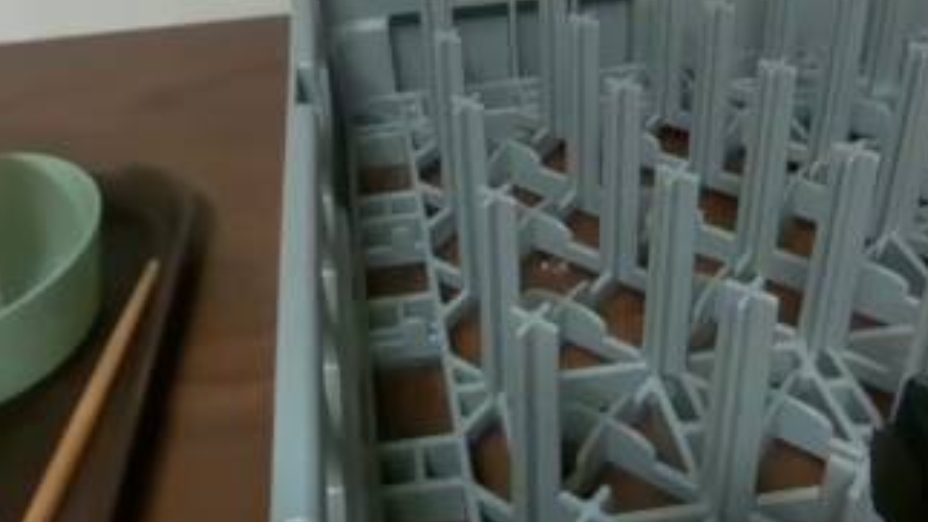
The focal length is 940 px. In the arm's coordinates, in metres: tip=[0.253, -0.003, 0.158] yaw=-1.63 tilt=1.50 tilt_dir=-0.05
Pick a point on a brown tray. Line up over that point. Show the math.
Brown tray: pixel (157, 214)
Going straight down, the gripper lands: below the image
Offset right in the image ≈ -0.136 m
Offset up in the image ≈ 0.286 m
Image right, in the arm's axes = (cos(yaw), sin(yaw)) = (cos(-1.63), sin(-1.63)) = (-0.059, -0.998)
Image up, in the arm's axes = (-sin(yaw), cos(yaw)) = (0.998, -0.059)
Move = offset right * image right + offset up * image up = -0.136 * (-0.059, -0.998) + 0.286 * (0.998, -0.059) = (0.293, 0.119) m
New position = tip + move = (0.253, -0.003) + (0.293, 0.119) = (0.546, 0.116) m
Length of the move = sqrt(0.293^2 + 0.119^2) = 0.316 m
Lined up before moving (within 0.02 m)? 0.316 >= 0.02, so no
